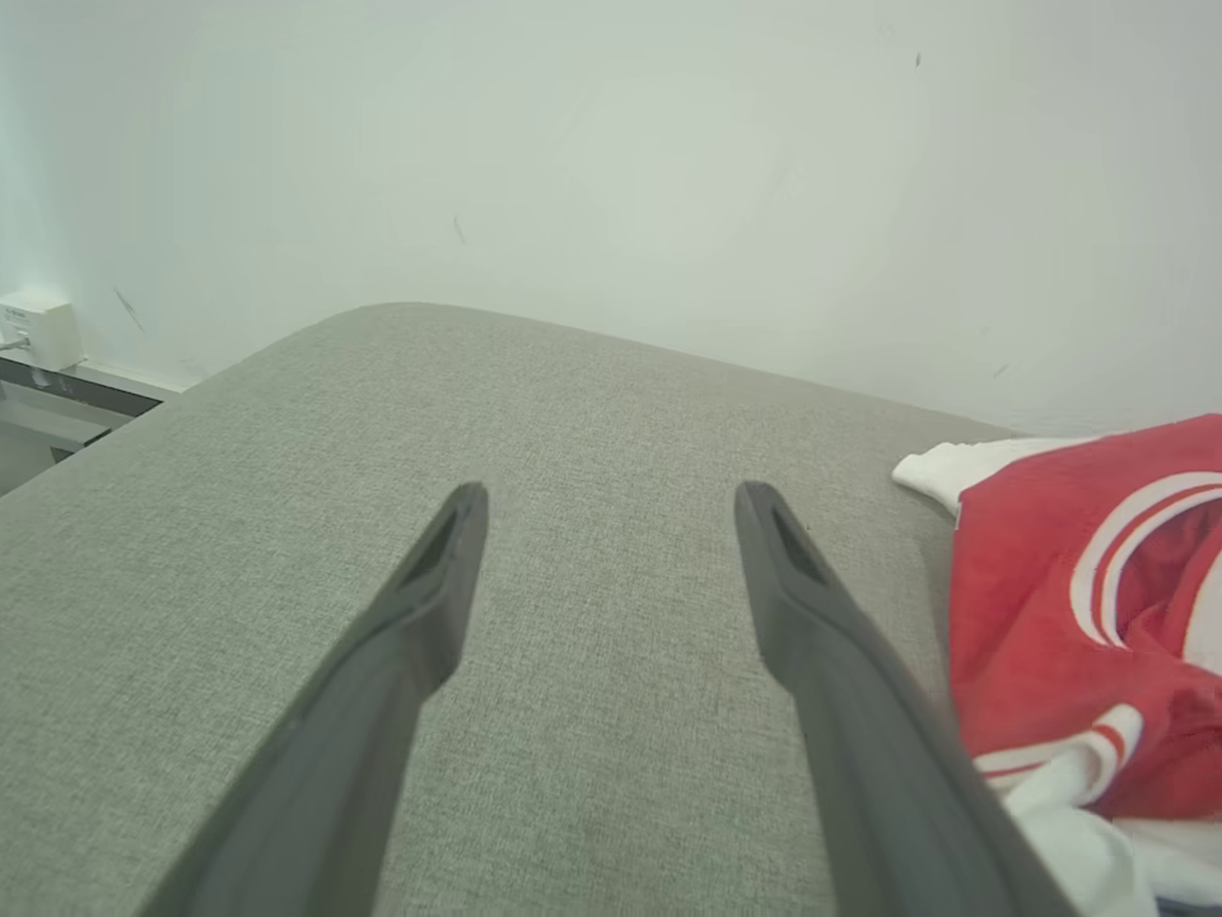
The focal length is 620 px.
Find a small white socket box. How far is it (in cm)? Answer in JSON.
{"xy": [37, 326], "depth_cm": 77.6}
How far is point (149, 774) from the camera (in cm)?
18.1
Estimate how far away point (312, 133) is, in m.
0.632
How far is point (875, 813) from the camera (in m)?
0.060
